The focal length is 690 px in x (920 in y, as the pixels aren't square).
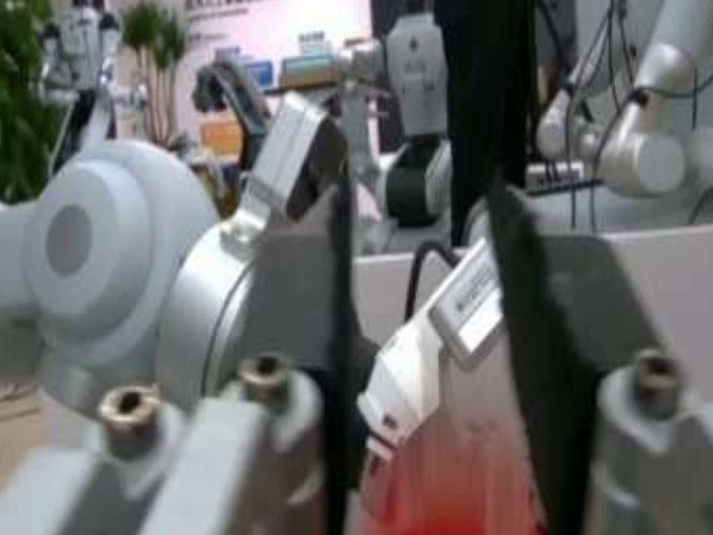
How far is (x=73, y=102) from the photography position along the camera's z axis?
4.065 metres

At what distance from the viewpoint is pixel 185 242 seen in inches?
12.99

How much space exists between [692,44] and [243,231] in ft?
3.635

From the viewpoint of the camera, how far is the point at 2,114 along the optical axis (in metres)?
3.743

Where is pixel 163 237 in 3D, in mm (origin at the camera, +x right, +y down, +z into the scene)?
(-91, -11, 326)

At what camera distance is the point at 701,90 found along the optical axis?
1.239 m

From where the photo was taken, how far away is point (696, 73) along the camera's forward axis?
122.1 cm

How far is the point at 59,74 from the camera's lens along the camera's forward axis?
408.0cm

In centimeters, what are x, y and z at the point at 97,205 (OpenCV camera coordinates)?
(-11.9, -2.2, 31.6)

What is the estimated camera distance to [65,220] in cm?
31.9

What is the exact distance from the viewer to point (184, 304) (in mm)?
319

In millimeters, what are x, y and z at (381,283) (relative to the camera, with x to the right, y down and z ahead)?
(31, 13, 801)

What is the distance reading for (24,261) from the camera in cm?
32.8
